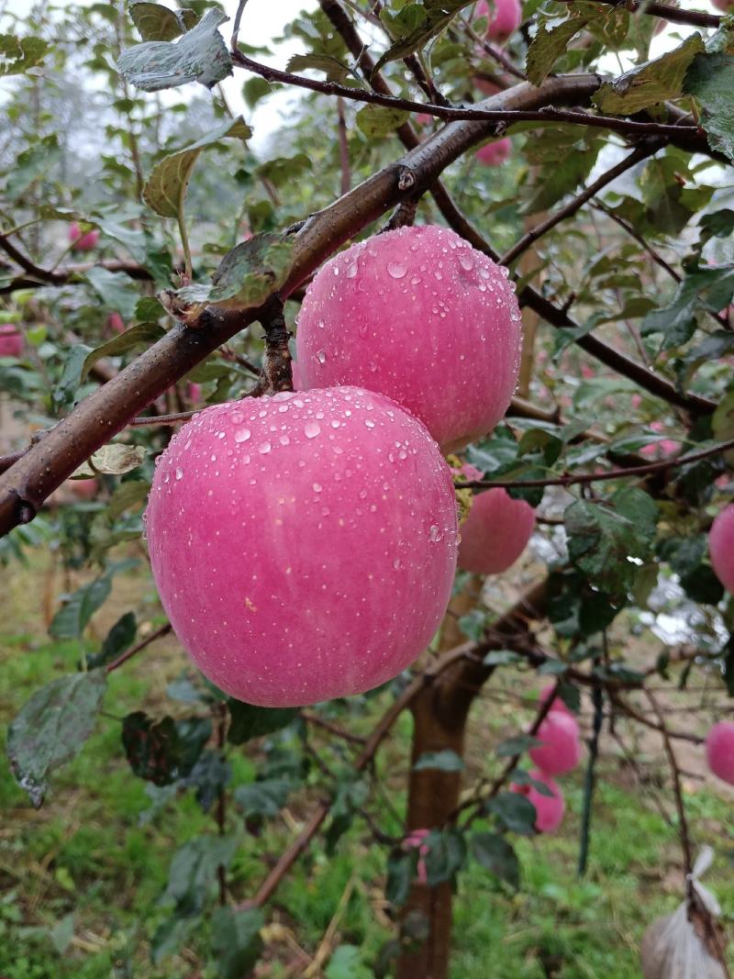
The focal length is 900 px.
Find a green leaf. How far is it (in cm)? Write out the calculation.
Location: (53, 728)
Opposite edges: (17, 784), (94, 670)
Apparent span = √((94 − 17)² + (784 − 670)²) = 138 px
Actual span ≈ 6.7 cm
Depth = focal length × actual span / apparent span = 900 × 6.7 / 138 = 43.7 cm
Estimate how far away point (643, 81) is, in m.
0.320
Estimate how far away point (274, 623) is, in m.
0.296
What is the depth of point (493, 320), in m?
0.344
